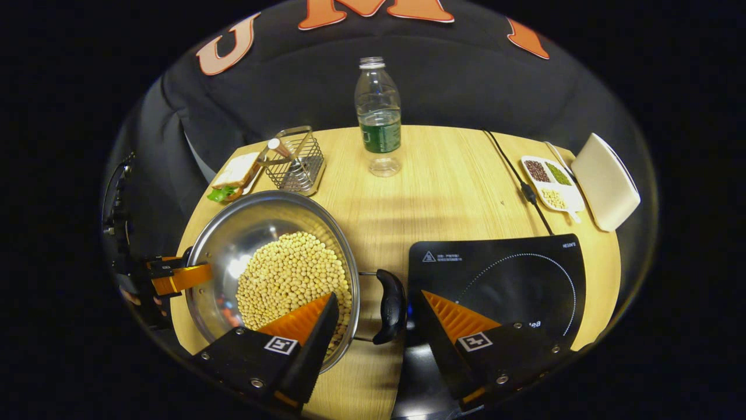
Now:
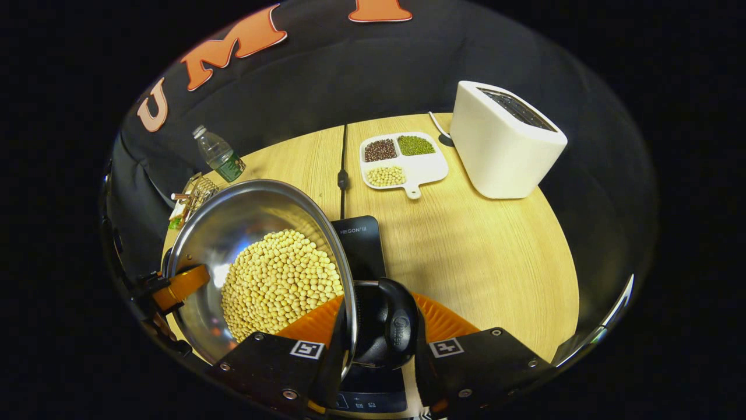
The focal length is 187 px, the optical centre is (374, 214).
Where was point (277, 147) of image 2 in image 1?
[406, 131]
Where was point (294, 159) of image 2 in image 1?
[445, 152]
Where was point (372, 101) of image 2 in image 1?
[506, 116]
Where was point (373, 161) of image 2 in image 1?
[538, 180]
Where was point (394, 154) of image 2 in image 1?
[548, 178]
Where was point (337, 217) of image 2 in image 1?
[527, 230]
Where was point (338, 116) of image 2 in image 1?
[469, 117]
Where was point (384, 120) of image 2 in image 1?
[515, 138]
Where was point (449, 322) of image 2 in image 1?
on the gripper
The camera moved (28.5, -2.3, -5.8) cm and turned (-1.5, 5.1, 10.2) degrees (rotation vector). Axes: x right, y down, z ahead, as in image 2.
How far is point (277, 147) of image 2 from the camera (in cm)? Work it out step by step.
Match in image 1: (406, 131)
Lens distortion: too large to triangulate
Depth by eye ≈ 47.0 cm
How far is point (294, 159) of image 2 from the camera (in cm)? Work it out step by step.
Match in image 1: (445, 152)
Lens distortion: too large to triangulate
Depth by eye ≈ 41.5 cm
